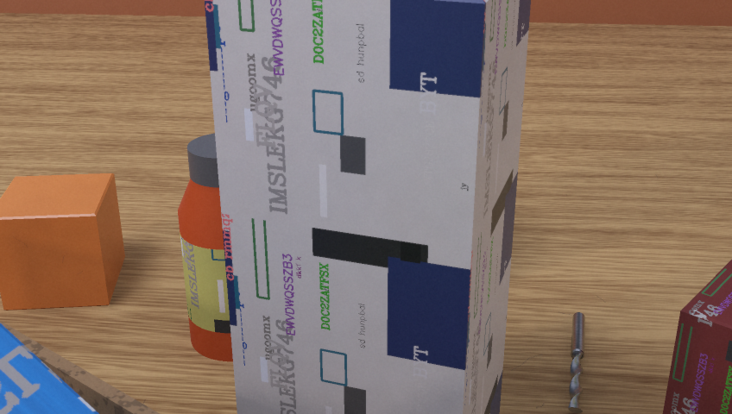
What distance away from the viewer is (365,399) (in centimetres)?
26.3

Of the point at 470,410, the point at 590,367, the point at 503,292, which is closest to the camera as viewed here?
the point at 470,410

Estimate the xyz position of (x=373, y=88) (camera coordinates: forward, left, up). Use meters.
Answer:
(0.222, -0.002, 0.030)

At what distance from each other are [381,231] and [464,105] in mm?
43

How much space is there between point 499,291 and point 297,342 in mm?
71

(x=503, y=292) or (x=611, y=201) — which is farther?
(x=611, y=201)

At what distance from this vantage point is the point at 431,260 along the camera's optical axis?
23.6 centimetres

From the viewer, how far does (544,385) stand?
1.241 ft

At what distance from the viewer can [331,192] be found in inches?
9.37

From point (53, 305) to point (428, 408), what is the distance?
0.807 ft

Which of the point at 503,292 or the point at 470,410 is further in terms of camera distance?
the point at 503,292

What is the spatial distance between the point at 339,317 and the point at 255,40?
0.268ft

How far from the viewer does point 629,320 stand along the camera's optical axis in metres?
0.42

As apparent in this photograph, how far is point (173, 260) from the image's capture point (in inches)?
18.86

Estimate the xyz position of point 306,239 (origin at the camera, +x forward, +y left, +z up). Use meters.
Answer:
(0.247, 0.016, -0.009)

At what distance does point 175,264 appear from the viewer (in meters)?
0.48

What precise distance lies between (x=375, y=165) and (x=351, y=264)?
3.1 centimetres

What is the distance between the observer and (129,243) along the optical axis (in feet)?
1.63

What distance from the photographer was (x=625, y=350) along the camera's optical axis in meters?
0.40

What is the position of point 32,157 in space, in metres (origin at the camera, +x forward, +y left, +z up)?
(0.614, 0.230, 0.034)

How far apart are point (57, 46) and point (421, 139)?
0.74 metres

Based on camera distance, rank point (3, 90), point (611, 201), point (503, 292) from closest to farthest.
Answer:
point (503, 292) < point (611, 201) < point (3, 90)

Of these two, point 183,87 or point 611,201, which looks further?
point 183,87
